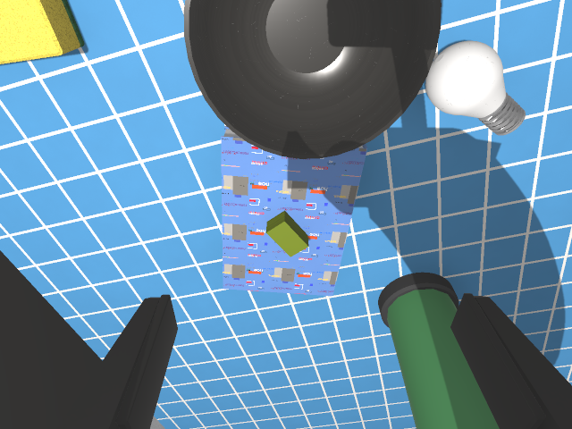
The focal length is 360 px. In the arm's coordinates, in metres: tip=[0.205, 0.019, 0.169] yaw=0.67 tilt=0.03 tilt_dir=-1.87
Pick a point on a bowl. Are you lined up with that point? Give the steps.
Bowl: pixel (310, 68)
Going straight down, the gripper lands at: (297, 78)
Error right in the image ≈ 0.010 m
Error up in the image ≈ 0.008 m
Image right, in the arm's axes = (cos(yaw), sin(yaw)) = (cos(0.67), sin(0.67)) = (0.784, 0.621)
Image up, in the arm's axes = (-sin(yaw), cos(yaw)) = (-0.621, 0.784)
Move = error right × image right + error up × image up = 0.010 × (0.784, 0.621) + 0.008 × (-0.621, 0.784) = (0.003, 0.012) m
Goal = tip + move = (0.205, 0.019) + (0.003, 0.012) = (0.208, 0.031) m
Distance to move = √(0.003² + 0.012²) = 0.012 m
Lined up (within 0.02 m)? 0.012 < 0.02, so yes
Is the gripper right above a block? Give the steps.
Block: pixel (287, 233)
Going straight down, the gripper lands at: (297, 78)
Error right in the image ≈ -0.006 m
Error up in the image ≈ -0.129 m
Image right, in the arm's axes = (cos(yaw), sin(yaw)) = (cos(0.67), sin(0.67)) = (0.784, 0.621)
Image up, in the arm's axes = (-sin(yaw), cos(yaw)) = (-0.621, 0.784)
Move = error right × image right + error up × image up = -0.006 × (0.784, 0.621) + (-0.129) × (-0.621, 0.784) = (0.075, -0.105) m
Goal = tip + move = (0.205, 0.019) + (0.075, -0.105) = (0.280, -0.086) m
Distance to move = √(0.075² + (-0.105)²) = 0.129 m
Lined up (within 0.02 m)? 0.129 ≥ 0.02, so no
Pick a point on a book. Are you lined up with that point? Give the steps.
Book: pixel (303, 199)
Going straight down, the gripper lands at: (297, 78)
Error right in the image ≈ 0.008 m
Error up in the image ≈ -0.104 m
Image right, in the arm's axes = (cos(yaw), sin(yaw)) = (cos(0.67), sin(0.67)) = (0.784, 0.621)
Image up, in the arm's axes = (-sin(yaw), cos(yaw)) = (-0.621, 0.784)
Move = error right × image right + error up × image up = 0.008 × (0.784, 0.621) + (-0.104) × (-0.621, 0.784) = (0.071, -0.077) m
Goal = tip + move = (0.205, 0.019) + (0.071, -0.077) = (0.276, -0.058) m
Distance to move = √(0.071² + (-0.077)²) = 0.105 m
Lined up (within 0.02 m)? 0.105 ≥ 0.02, so no
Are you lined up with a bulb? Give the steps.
Bulb: pixel (473, 87)
Going straight down, the gripper lands at: (297, 78)
Error right in the image ≈ 0.119 m
Error up in the image ≈ 0.008 m (measured parallel to the ground, though from here the point appears below the landing spot)
Image right, in the arm's axes = (cos(yaw), sin(yaw)) = (cos(0.67), sin(0.67)) = (0.784, 0.621)
Image up, in the arm's axes = (-sin(yaw), cos(yaw)) = (-0.621, 0.784)
Move = error right × image right + error up × image up = 0.119 × (0.784, 0.621) + 0.008 × (-0.621, 0.784) = (0.088, 0.080) m
Goal = tip + move = (0.205, 0.019) + (0.088, 0.080) = (0.293, 0.099) m
Distance to move = √(0.088² + 0.080²) = 0.119 m
Lined up (within 0.02 m)? 0.119 ≥ 0.02, so no
